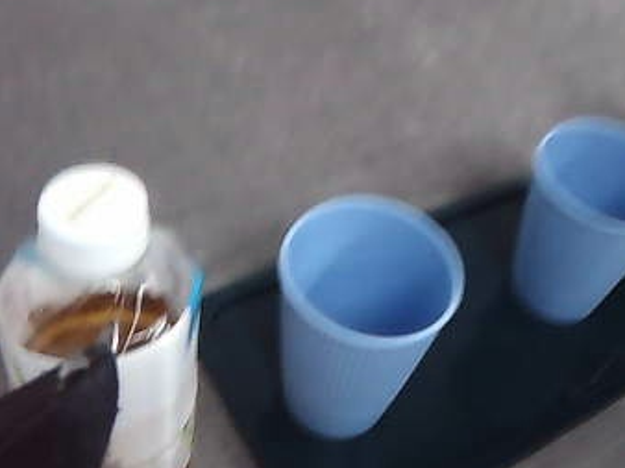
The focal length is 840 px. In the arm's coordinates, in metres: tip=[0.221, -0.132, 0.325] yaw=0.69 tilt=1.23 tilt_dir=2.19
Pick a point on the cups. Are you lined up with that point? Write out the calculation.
Cups: pixel (365, 309)
Spot straight below the gripper: below the picture
Offset right in the picture: about 0.009 m
Offset up in the picture: about 0.213 m
Picture right, in the arm's axes = (cos(yaw), sin(yaw)) = (cos(0.69), sin(0.69)) = (0.771, 0.637)
Picture up, in the arm's axes = (-sin(yaw), cos(yaw)) = (-0.637, 0.771)
Move = offset right * picture right + offset up * picture up = 0.009 * (0.771, 0.637) + 0.213 * (-0.637, 0.771) = (-0.129, 0.170) m
New position = tip + move = (0.221, -0.132) + (-0.129, 0.170) = (0.092, 0.038) m
Distance to move = sqrt((-0.129)^2 + 0.170^2) = 0.213 m
Lined up (within 0.02 m)? 0.213 >= 0.02, so no
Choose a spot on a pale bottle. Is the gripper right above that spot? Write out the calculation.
Pale bottle: pixel (154, 407)
Spot straight below the gripper: below the picture
Offset right in the picture: about -0.066 m
Offset up in the picture: about 0.085 m
Picture right, in the arm's axes = (cos(yaw), sin(yaw)) = (cos(0.69), sin(0.69)) = (0.771, 0.637)
Picture up, in the arm's axes = (-sin(yaw), cos(yaw)) = (-0.637, 0.771)
Move = offset right * picture right + offset up * picture up = -0.066 * (0.771, 0.637) + 0.085 * (-0.637, 0.771) = (-0.105, 0.023) m
New position = tip + move = (0.221, -0.132) + (-0.105, 0.023) = (0.116, -0.109) m
Distance to move = sqrt((-0.105)^2 + 0.023^2) = 0.107 m
Lined up (within 0.02 m)? 0.107 >= 0.02, so no
